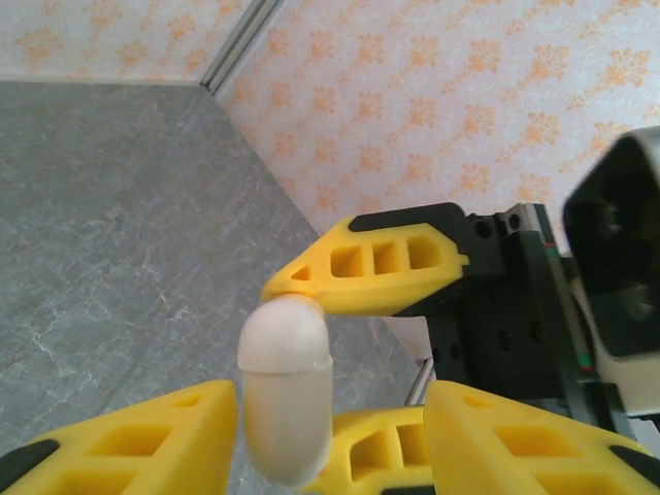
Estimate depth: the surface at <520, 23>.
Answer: ~587 mm
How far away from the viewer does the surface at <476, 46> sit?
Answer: ~621 mm
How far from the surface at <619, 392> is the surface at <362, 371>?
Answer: ~574 mm
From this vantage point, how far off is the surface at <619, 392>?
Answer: ~115 mm
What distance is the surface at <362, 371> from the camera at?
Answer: ~666 mm
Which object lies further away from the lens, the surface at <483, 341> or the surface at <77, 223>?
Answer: the surface at <77, 223>
